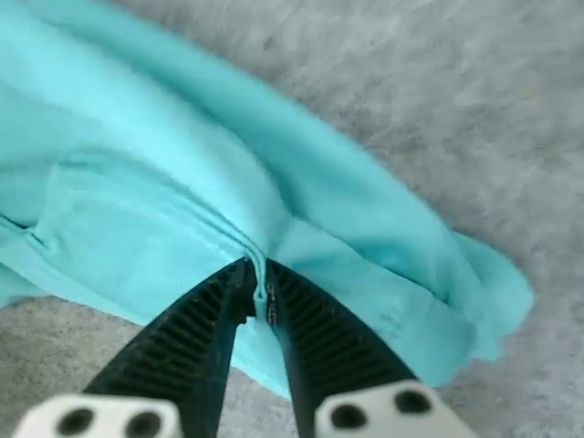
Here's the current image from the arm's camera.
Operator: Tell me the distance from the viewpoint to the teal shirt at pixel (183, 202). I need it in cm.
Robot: It's about 15.4 cm away.
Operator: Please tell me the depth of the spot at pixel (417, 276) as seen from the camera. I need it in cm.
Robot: The camera is 16.2 cm from the spot at pixel (417, 276).
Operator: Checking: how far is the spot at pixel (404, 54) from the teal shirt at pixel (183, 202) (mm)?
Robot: roughly 99 mm
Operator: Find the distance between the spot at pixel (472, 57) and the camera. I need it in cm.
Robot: 15.6 cm or so.
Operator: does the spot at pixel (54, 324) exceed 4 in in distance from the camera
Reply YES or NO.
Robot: YES.
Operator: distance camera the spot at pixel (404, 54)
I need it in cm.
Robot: It's about 15.5 cm away.
